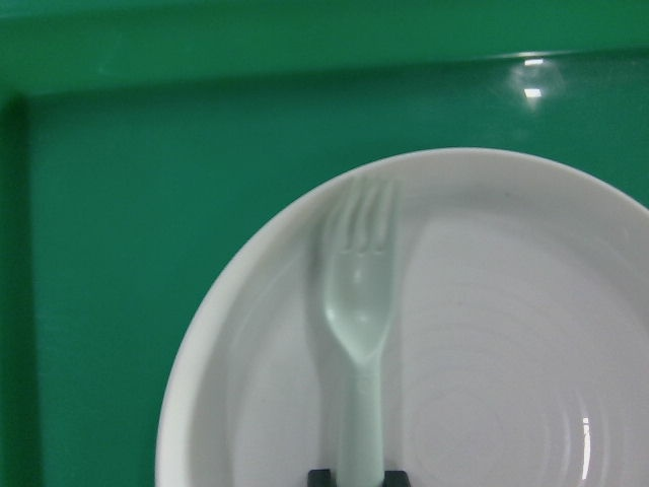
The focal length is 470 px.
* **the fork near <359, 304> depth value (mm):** 152
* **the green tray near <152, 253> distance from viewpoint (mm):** 162
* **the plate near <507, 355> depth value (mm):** 153
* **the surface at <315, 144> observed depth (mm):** 168
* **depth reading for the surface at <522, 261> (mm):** 158
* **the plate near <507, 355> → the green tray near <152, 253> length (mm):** 124
